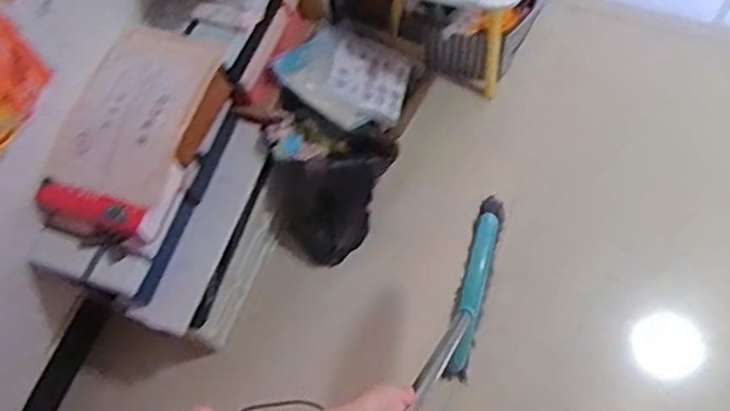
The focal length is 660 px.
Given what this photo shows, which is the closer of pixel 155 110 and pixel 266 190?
pixel 155 110

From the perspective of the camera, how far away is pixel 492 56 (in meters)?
1.65

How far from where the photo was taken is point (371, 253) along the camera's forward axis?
158.0 centimetres

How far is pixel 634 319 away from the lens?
1.87 metres

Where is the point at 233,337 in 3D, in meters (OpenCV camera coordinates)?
(-0.302, 0.304, 1.542)

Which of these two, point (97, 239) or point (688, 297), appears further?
point (688, 297)

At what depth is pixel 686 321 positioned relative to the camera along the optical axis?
178.2 centimetres

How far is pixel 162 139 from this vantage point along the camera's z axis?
1.19 meters

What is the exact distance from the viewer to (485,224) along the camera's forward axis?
1.11 meters

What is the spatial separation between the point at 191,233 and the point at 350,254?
1.297ft

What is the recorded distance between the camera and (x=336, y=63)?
1.54m

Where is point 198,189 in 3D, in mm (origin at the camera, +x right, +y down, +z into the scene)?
(-330, -31, 1323)

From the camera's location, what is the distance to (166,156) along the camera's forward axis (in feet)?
3.87

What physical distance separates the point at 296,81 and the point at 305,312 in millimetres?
536

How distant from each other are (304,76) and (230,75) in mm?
210

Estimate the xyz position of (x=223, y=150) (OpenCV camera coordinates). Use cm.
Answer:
(-29.1, -11.3, 137.3)

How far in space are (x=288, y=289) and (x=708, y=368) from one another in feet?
3.63

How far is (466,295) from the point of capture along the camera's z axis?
3.504 feet

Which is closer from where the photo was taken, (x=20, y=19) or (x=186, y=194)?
(x=20, y=19)

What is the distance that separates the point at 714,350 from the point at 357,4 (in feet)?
4.20

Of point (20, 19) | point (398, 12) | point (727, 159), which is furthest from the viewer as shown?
point (727, 159)

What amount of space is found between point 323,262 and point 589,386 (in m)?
0.88

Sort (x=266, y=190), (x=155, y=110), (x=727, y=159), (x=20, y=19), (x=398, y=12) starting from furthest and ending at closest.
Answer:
(x=727, y=159), (x=398, y=12), (x=266, y=190), (x=155, y=110), (x=20, y=19)
